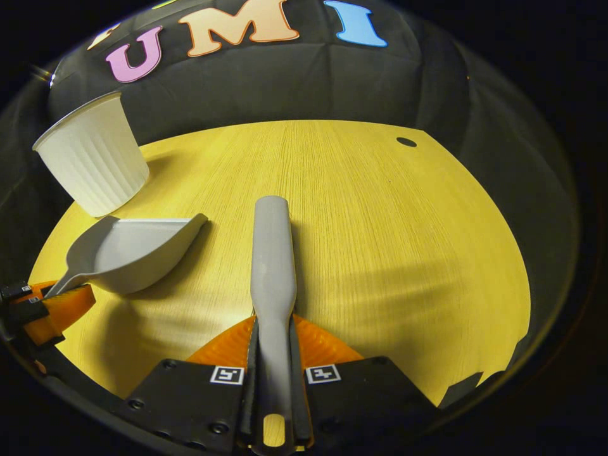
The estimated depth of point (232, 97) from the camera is 0.53 meters.
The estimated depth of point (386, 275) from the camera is 0.21 meters.
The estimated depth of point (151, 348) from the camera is 0.13 meters.
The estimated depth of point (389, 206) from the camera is 0.29 meters.
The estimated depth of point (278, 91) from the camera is 0.53 meters.
